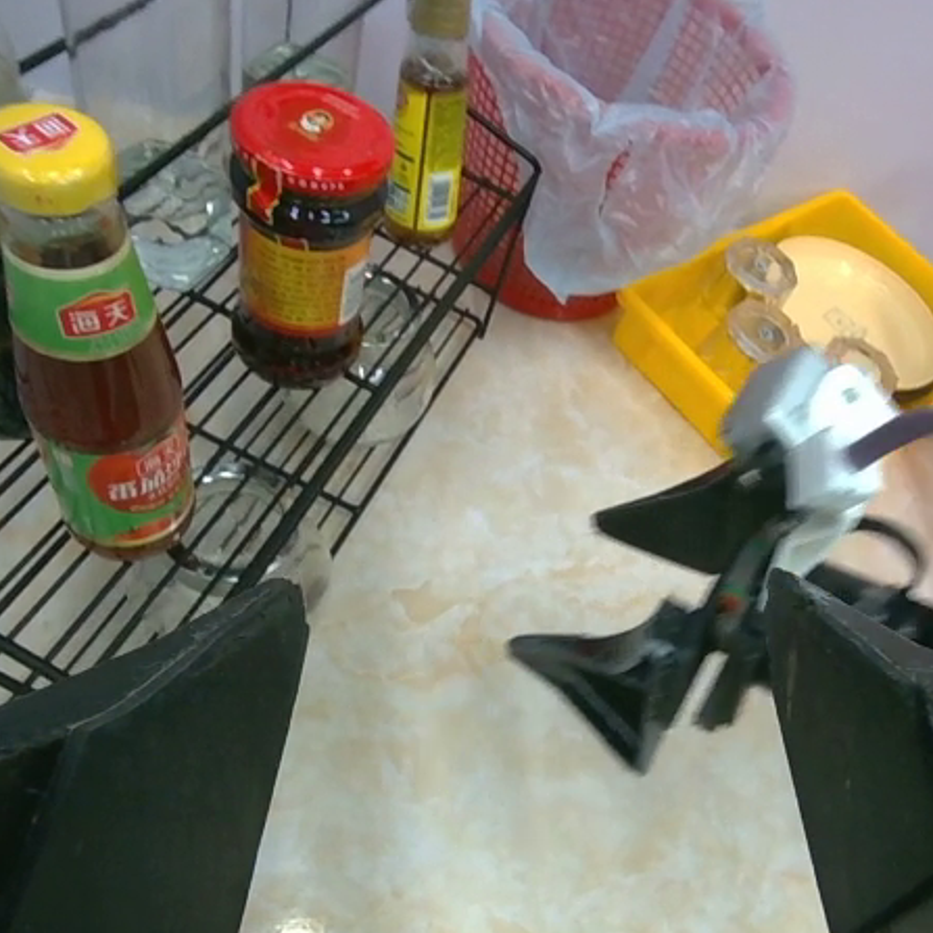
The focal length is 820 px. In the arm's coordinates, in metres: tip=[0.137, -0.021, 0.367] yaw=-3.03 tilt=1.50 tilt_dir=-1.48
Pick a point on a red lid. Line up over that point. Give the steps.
Red lid: at (328, 145)
Going straight down, the gripper lands at: (337, 905)
Offset right in the picture ≈ -0.064 m
Offset up in the picture ≈ 0.231 m
Picture right, in the arm's axes = (cos(yaw), sin(yaw)) = (cos(-3.03), sin(-3.03)) = (-0.994, -0.111)
Picture up, in the arm's axes = (-sin(yaw), cos(yaw)) = (0.111, -0.994)
Move = offset right × picture right + offset up × picture up = -0.064 × (-0.994, -0.111) + 0.231 × (0.111, -0.994) = (0.089, -0.223) m
Target = tip + move = (0.137, -0.021) + (0.089, -0.223) = (0.226, -0.244) m
Length of the move = √(0.089² + (-0.223)²) = 0.240 m
Lined up before the move (within 0.02 m)? 0.240 ≥ 0.02, so no
